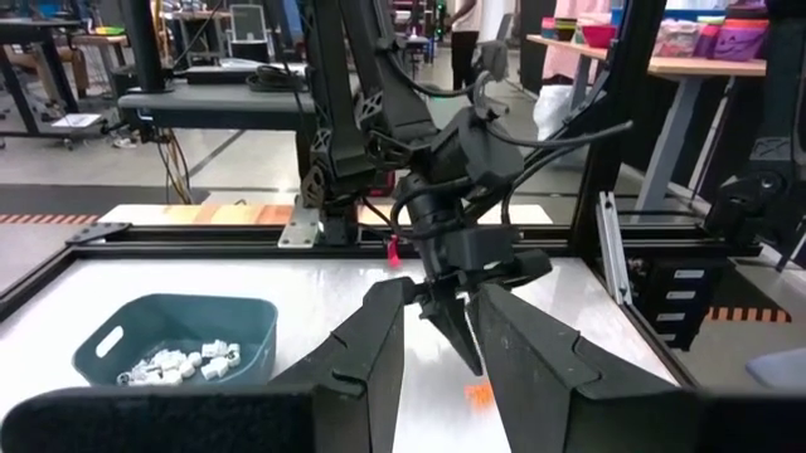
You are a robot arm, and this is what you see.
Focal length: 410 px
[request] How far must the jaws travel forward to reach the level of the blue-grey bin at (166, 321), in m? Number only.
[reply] 0.253
